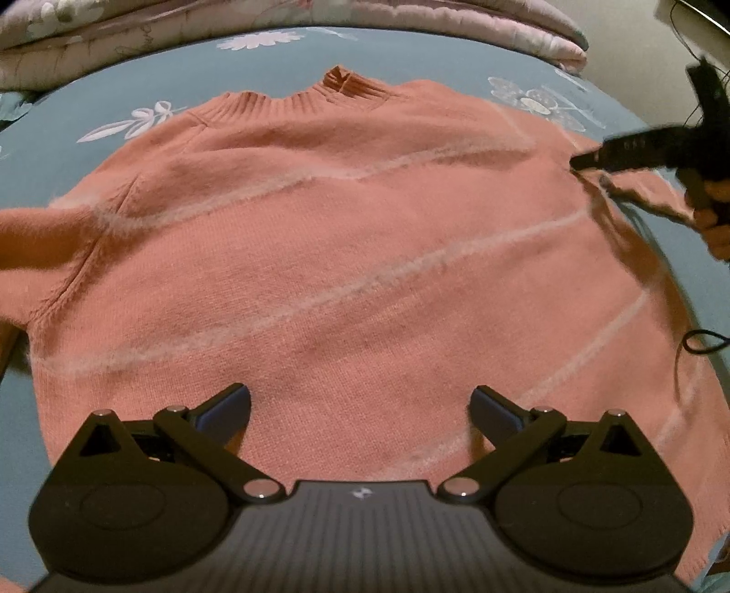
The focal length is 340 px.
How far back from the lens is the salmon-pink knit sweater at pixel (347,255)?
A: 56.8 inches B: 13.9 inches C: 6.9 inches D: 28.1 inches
C
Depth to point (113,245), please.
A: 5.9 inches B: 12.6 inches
A
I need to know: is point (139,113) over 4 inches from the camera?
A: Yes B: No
A
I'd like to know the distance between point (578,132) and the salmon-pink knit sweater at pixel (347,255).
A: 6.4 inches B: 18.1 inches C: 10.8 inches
B
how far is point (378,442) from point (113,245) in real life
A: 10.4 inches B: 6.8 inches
B
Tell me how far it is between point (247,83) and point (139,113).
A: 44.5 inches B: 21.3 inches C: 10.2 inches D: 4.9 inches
D
